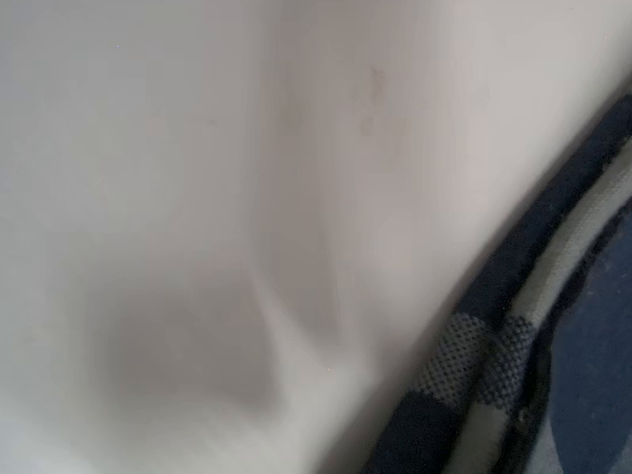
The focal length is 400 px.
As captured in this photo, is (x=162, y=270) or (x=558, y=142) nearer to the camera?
(x=162, y=270)

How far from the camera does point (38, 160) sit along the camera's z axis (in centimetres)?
8.0

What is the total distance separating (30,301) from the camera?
8.1 cm

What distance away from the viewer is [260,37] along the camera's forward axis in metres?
0.098

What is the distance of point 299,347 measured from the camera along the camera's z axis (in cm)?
11.1

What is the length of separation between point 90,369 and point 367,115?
0.297ft

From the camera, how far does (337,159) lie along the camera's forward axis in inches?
4.38

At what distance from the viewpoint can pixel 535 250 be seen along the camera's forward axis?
139 mm

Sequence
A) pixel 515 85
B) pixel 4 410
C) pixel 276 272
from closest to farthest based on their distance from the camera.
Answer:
1. pixel 4 410
2. pixel 276 272
3. pixel 515 85

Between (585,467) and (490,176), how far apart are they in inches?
4.95

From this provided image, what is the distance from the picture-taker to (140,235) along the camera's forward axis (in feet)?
0.293

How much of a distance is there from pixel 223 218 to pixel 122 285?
26 millimetres

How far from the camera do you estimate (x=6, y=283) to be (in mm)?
79

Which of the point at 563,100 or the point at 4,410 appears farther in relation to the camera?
the point at 563,100

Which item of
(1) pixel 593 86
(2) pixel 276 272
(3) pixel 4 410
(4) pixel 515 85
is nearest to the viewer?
(3) pixel 4 410

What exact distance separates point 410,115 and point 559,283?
72mm

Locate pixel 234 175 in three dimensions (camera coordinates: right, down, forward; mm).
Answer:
(-19, -13, 98)

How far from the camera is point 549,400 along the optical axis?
113 mm

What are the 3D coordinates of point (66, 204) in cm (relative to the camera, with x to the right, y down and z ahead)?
(-4.9, -0.6, 8.2)

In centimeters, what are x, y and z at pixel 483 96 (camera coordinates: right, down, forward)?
(5.6, -4.3, 13.6)

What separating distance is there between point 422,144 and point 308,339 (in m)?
0.066

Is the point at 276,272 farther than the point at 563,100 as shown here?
No

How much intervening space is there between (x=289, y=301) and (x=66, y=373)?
0.172ft
